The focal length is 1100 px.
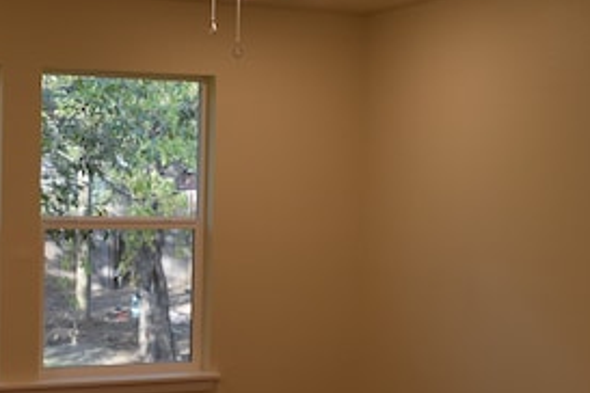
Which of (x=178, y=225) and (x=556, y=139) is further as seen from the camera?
(x=178, y=225)

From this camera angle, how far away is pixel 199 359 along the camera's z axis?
17.0ft

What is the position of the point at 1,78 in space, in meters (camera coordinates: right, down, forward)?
(-1.27, -0.51, 4.65)

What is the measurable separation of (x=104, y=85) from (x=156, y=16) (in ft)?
1.27

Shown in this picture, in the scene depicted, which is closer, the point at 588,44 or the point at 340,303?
the point at 588,44

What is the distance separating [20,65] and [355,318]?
6.73 ft

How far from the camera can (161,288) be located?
5.13 m

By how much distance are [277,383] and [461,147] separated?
1435mm

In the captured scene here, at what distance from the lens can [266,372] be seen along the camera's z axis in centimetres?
525

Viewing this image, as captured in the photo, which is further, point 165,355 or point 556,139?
point 165,355

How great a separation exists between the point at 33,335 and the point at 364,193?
69.7 inches

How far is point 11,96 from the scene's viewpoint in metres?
4.64

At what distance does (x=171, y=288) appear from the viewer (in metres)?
5.15

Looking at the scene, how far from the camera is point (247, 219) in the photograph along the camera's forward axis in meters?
5.18

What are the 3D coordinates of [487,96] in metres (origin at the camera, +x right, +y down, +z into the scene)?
(0.78, -0.41, 4.65)

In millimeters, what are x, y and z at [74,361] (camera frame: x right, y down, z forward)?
(-1007, 758, 4921)

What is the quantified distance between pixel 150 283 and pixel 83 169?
0.63 metres

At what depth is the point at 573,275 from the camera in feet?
13.8

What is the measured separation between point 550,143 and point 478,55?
0.57 m

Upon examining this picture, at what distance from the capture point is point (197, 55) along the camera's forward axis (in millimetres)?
5033

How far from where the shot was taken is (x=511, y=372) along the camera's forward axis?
449cm
